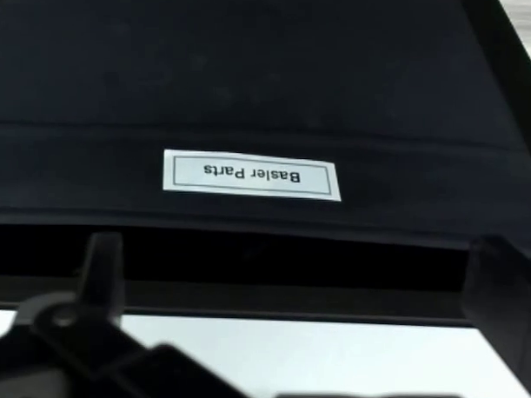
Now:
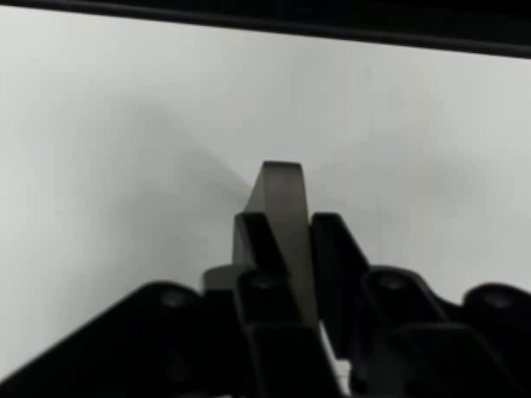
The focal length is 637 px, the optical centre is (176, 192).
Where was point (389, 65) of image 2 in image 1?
[356, 343]
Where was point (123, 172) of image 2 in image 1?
out of view
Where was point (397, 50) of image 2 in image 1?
[361, 329]
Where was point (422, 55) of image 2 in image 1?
[381, 332]
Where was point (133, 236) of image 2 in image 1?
out of view
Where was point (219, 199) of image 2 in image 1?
out of view
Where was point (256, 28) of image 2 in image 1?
[248, 318]
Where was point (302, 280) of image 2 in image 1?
on the gripper
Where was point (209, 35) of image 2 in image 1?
[211, 326]
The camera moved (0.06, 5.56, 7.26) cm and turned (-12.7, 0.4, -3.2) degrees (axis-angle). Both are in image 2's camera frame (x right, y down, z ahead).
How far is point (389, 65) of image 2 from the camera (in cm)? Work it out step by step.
Match in image 1: (356, 343)
Lens distortion: small
Without the rotation = (356, 343) rotated by (12.7, -0.4, 3.2) degrees = (342, 208)
Shift in y = 208 − 65 = 143 px
Pixels from centre = 208 − 192 = 16 px
Depth = (focal length × move down − pixels from centre × move ahead) ÷ shift = (637 × 5.56 − 16 × 7.26) ÷ 143 = (3541.72 − 116.16) ÷ 143 = 3425.56 ÷ 143 = 24.0 cm
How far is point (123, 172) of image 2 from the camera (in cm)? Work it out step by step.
Match in image 1: out of view, so can't triangulate
Estimated depth ≈ 21.0 cm
